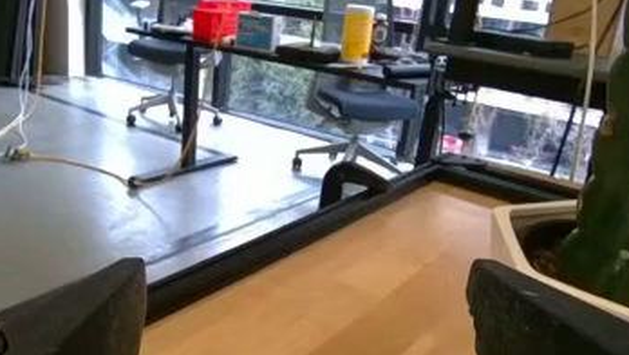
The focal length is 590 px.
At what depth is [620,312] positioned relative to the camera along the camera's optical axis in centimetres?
23.3

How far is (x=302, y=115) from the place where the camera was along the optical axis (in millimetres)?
3790

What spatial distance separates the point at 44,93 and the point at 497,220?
4.466 meters

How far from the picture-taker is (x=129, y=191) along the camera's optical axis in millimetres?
2754

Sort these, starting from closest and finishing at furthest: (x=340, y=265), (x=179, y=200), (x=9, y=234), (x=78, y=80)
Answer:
(x=340, y=265) → (x=9, y=234) → (x=179, y=200) → (x=78, y=80)

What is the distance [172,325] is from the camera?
0.411 metres

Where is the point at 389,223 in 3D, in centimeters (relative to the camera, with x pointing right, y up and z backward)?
(7.9, -5.0, -64.8)

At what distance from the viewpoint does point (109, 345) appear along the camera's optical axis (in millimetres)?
82

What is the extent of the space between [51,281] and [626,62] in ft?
6.479

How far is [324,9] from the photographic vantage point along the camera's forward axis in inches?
114.98

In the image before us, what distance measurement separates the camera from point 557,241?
0.322m

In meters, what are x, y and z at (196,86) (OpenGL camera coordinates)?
(-0.625, 0.477, -3.025)

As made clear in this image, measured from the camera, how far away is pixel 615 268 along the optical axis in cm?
26.2

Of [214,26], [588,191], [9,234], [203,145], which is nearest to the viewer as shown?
[588,191]

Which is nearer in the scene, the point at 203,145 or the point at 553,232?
the point at 553,232

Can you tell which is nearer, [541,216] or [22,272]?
[541,216]

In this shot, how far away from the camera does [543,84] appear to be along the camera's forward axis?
1094 millimetres

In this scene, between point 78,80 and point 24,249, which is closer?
point 24,249

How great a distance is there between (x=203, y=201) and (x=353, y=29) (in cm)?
106.4

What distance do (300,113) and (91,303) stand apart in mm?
3736

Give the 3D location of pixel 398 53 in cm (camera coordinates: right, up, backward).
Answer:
(33.8, 51.0, -246.5)

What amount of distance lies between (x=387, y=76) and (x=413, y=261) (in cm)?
166.7

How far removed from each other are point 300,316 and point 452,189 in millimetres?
405
